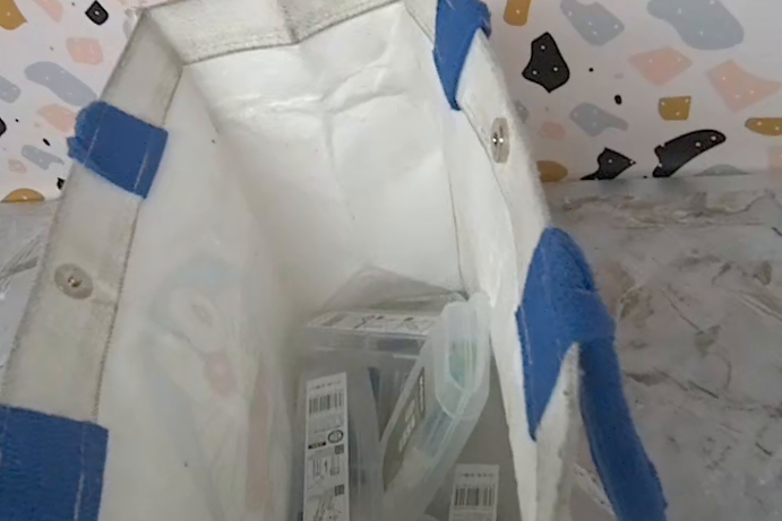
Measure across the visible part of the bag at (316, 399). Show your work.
True span ≈ 17.4 cm
Opposite edges: (5, 399), (624, 399)
Span in the image = 624 − 5 = 619 px
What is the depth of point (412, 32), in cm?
36.5
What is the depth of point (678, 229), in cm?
50.1
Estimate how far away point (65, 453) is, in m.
0.215
